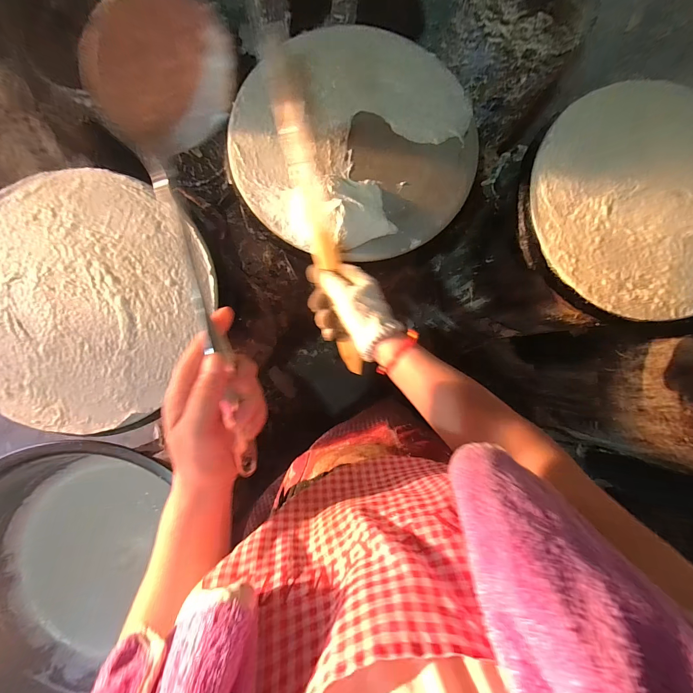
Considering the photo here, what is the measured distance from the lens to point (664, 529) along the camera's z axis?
30.50 inches

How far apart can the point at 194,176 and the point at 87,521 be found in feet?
3.012

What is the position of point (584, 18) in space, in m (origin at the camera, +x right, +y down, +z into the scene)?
(0.468, -0.644, 0.631)

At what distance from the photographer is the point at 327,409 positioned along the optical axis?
4.579 feet

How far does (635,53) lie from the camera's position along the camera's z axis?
0.813 m

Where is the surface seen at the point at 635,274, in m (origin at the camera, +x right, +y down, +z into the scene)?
(0.450, -0.113, 0.501)

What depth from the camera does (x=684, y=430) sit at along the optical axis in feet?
2.012

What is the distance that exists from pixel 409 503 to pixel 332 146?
49.4 centimetres

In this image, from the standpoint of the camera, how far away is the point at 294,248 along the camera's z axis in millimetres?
495

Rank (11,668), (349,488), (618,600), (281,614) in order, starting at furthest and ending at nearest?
(11,668) → (349,488) → (281,614) → (618,600)

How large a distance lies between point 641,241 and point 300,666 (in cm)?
67.5

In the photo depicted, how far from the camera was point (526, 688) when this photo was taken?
0.132 metres

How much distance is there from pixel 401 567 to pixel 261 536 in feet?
0.422

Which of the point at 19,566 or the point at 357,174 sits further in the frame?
the point at 19,566

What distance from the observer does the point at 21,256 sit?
1.523 ft

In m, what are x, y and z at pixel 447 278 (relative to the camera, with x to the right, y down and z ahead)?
(0.296, -0.200, 0.942)

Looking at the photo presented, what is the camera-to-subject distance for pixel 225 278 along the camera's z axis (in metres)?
0.602

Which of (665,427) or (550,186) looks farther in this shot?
(665,427)

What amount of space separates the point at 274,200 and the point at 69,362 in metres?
0.377

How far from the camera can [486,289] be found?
2.441ft

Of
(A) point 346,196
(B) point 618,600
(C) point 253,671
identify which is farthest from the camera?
(A) point 346,196

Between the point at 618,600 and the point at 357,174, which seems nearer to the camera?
the point at 618,600

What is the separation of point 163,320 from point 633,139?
75.9cm
